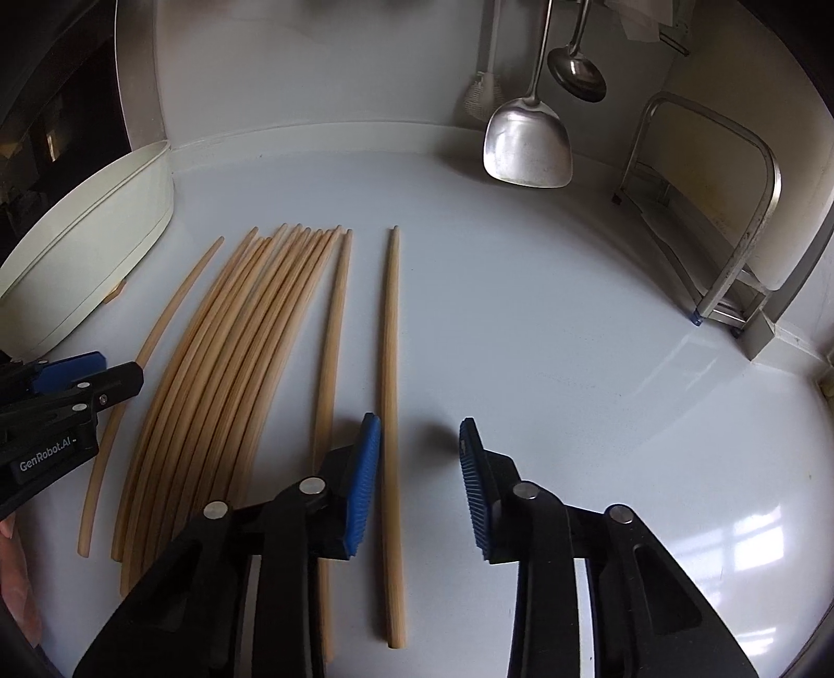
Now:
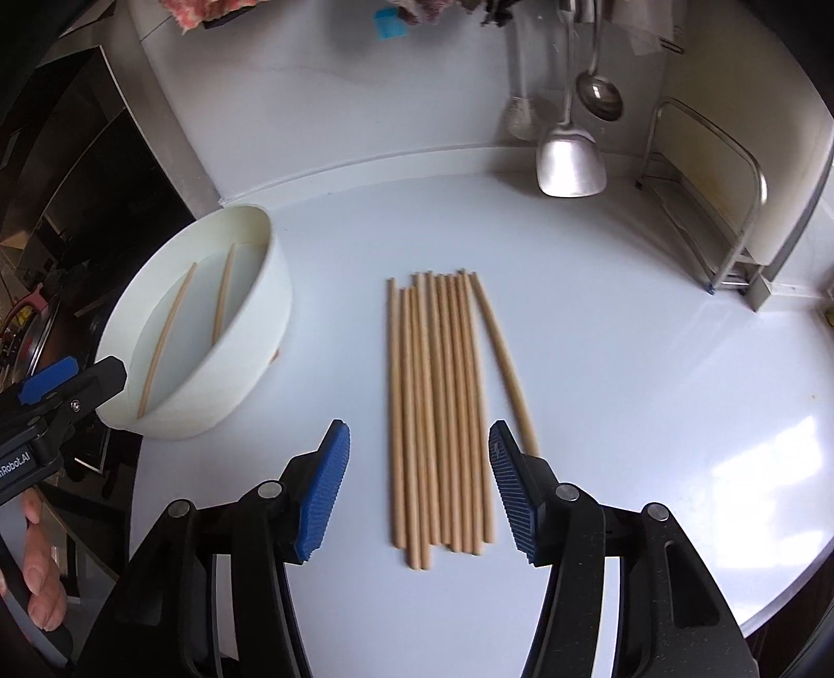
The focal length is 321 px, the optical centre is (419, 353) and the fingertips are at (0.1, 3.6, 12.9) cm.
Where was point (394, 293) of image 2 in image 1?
[246, 242]
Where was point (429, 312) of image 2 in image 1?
[270, 267]
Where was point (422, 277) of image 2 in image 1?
[287, 230]
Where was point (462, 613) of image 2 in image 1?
out of view
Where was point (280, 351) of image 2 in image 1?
[121, 290]
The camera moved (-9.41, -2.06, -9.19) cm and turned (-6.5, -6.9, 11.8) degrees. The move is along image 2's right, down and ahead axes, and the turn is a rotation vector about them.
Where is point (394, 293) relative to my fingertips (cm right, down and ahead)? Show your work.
Same point in image 1: (246, 242)
Lens distortion: too large to triangulate
Depth ≈ 29.9 cm
Right of the camera = (x − centre x) × depth ÷ focal length = (394 − 419) × 29.9 ÷ 321 = -2.3 cm
Down from the camera = (y − centre y) × depth ÷ focal length = (293 − 353) × 29.9 ÷ 321 = -5.6 cm
Offset = (right, down, depth) − fingertips = (-2.3, -5.6, 29.9) − (0.1, 3.6, 12.9) = (-2.4, -9.2, 17.0) cm
Between the fingers? no
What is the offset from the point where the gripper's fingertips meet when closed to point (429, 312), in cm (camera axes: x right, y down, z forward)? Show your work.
Same point in image 1: (270, 267)
Lens distortion: too large to triangulate
Depth ≈ 28.2 cm
Right of the camera = (x − centre x) × depth ÷ focal length = (429 − 419) × 28.2 ÷ 321 = 0.9 cm
Down from the camera = (y − centre y) × depth ÷ focal length = (312 − 353) × 28.2 ÷ 321 = -3.6 cm
Offset = (right, down, depth) − fingertips = (0.9, -3.6, 28.2) − (0.1, 3.6, 12.9) = (0.8, -7.2, 15.3) cm
Between the fingers? no
